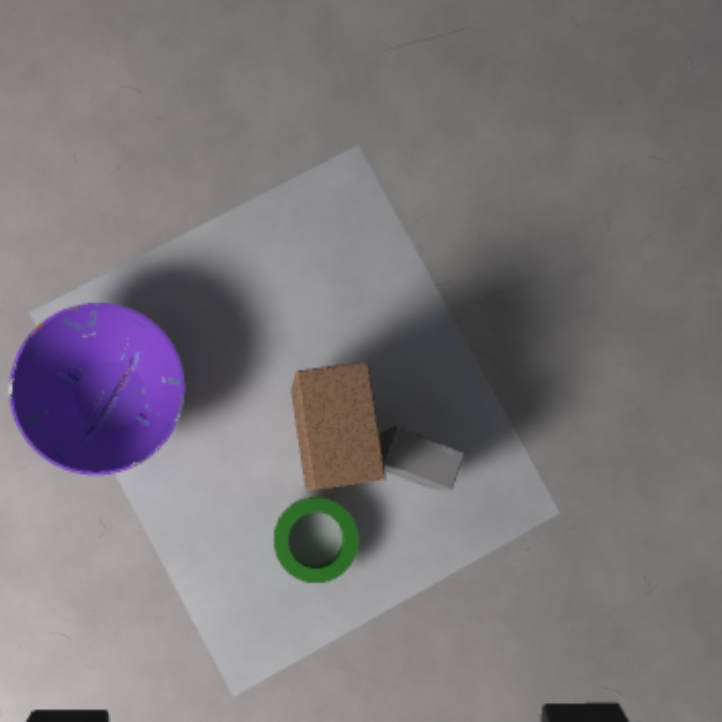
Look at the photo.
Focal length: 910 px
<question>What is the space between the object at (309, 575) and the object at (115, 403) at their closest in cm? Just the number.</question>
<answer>8.0</answer>
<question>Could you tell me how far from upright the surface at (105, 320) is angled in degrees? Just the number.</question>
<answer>27</answer>
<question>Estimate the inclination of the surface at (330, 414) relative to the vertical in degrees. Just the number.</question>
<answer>90</answer>
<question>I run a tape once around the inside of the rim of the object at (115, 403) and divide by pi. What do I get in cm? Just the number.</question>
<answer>9.0</answer>
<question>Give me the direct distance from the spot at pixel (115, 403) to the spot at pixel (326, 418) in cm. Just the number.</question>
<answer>15.3</answer>
